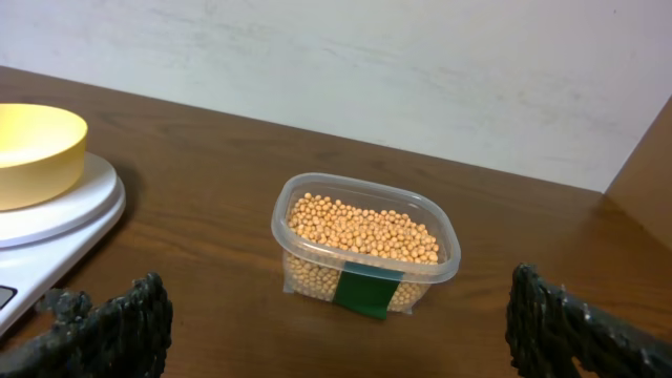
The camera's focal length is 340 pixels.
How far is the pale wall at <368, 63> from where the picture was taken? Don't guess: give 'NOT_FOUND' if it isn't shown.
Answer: 0.558m.
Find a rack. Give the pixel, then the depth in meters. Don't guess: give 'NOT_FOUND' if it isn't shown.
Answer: NOT_FOUND
